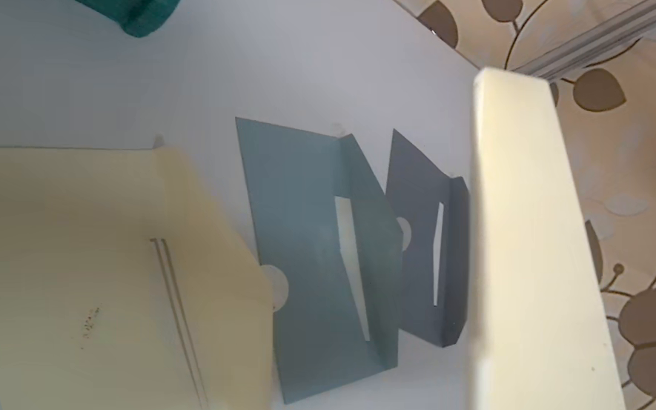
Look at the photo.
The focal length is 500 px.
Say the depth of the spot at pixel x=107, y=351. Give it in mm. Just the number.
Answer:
329
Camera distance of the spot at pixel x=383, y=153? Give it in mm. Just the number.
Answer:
560
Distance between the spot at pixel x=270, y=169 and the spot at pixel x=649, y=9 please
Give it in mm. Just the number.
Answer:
642
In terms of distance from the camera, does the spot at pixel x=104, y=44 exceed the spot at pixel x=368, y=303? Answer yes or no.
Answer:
no
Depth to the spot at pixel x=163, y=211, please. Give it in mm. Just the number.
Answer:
378
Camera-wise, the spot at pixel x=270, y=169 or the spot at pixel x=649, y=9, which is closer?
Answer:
spot at pixel x=270, y=169
